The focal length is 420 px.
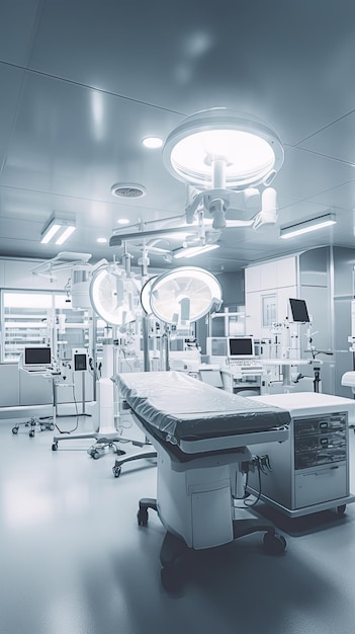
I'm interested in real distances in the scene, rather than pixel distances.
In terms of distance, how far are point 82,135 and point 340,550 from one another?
3073 mm

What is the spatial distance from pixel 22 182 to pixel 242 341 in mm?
3622

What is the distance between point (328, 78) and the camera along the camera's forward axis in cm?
221

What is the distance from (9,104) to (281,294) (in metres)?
5.59

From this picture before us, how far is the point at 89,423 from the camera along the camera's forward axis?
615cm

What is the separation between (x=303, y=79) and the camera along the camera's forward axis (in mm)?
2219

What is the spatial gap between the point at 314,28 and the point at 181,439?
6.31ft

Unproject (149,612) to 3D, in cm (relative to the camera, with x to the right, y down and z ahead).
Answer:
(-13, 137, 192)

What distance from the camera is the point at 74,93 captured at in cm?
232

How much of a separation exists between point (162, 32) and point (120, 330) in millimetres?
3163

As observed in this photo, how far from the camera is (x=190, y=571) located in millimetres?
2229

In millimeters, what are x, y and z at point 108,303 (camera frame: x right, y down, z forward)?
(-592, -117, 3572)

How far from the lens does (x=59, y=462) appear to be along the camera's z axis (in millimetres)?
4285

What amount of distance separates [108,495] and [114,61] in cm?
301

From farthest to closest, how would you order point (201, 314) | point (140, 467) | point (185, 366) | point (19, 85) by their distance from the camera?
point (185, 366), point (140, 467), point (201, 314), point (19, 85)

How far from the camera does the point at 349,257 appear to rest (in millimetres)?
7043

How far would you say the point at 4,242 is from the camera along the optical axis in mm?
6027

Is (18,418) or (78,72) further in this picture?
(18,418)

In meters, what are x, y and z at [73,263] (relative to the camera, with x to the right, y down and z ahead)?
(-1.31, -0.67, 5.24)

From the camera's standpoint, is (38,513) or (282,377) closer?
(38,513)

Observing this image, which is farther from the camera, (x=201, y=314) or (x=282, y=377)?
(x=282, y=377)

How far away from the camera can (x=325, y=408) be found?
282 cm

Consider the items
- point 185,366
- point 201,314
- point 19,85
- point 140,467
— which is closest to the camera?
point 19,85
